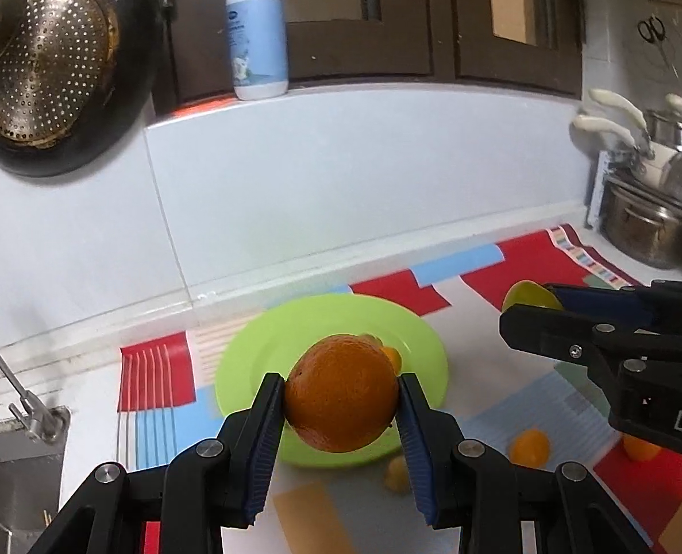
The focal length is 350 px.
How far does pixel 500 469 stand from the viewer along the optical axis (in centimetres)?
6.5

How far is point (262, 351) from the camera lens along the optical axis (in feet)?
1.142

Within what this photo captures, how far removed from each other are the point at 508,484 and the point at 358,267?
37.4 cm

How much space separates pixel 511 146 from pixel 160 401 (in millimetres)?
550

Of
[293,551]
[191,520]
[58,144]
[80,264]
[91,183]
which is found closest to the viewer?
[191,520]

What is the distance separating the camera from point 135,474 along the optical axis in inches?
2.57

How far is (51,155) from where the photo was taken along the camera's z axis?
0.734ft

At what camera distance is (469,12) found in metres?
0.385

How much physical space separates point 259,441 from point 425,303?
0.356m

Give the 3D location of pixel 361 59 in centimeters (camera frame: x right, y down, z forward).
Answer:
(2.6, -27.3, 38.3)

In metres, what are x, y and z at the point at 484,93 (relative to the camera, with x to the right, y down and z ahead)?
(0.186, -0.241, 0.390)

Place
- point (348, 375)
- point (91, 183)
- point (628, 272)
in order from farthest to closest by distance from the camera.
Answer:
point (628, 272) → point (91, 183) → point (348, 375)

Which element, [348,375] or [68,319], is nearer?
[348,375]

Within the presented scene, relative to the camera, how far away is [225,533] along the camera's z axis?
0.195 meters

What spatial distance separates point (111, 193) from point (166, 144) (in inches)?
2.94

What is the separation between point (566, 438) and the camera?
0.772 feet

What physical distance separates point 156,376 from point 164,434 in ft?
0.248

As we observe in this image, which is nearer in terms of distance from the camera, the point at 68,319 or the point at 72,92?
the point at 72,92

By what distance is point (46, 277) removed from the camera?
0.293m

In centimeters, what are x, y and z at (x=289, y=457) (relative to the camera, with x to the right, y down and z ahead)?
(-3.8, 13.4, 23.6)

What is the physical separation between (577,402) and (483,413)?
0.328 ft

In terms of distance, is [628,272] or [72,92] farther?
[628,272]

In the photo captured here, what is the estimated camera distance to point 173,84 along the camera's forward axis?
12.54 inches
